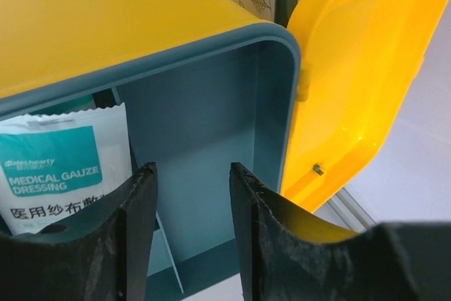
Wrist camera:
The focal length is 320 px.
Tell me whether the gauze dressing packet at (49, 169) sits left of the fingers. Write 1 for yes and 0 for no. 1
